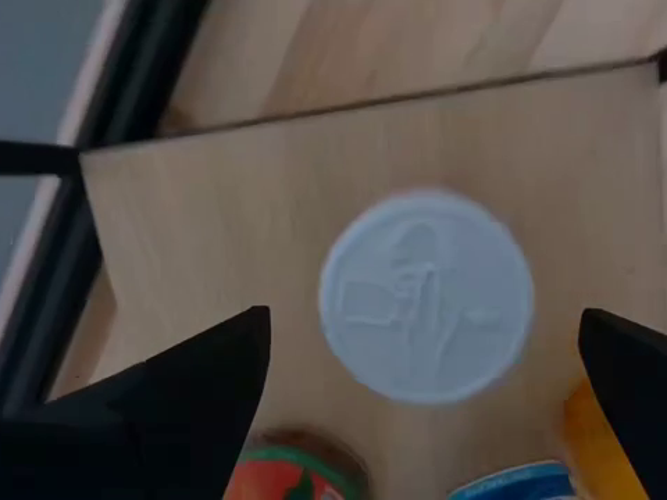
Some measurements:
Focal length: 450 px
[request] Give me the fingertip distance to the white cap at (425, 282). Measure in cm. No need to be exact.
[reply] 3 cm
